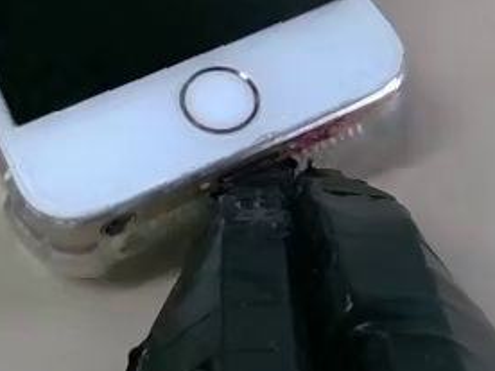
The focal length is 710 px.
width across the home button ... 0.4 inches
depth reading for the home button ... 3.8 inches
